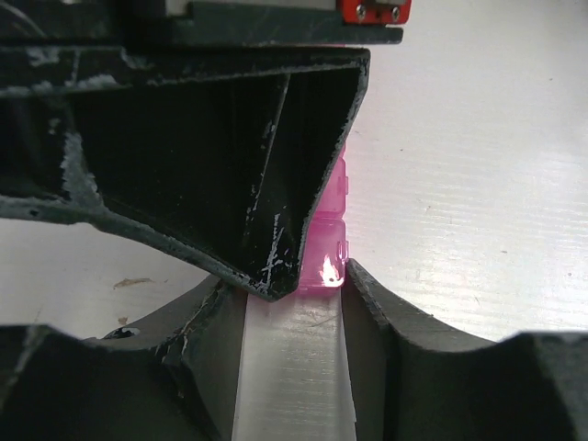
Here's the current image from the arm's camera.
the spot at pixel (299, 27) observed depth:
0.05 m
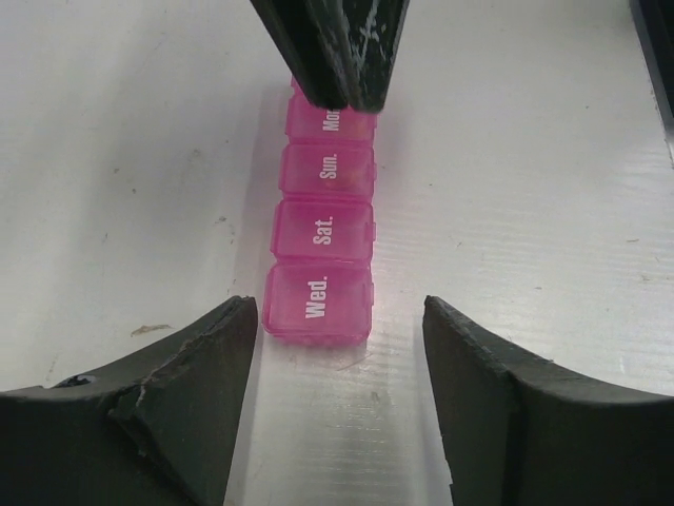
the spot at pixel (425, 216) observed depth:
0.19 m
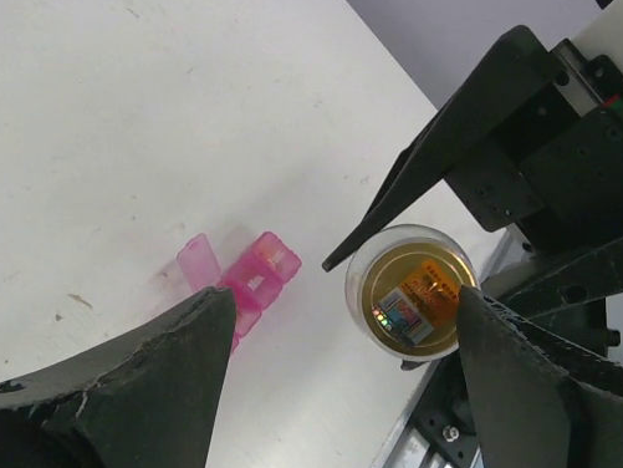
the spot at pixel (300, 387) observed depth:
0.37 m
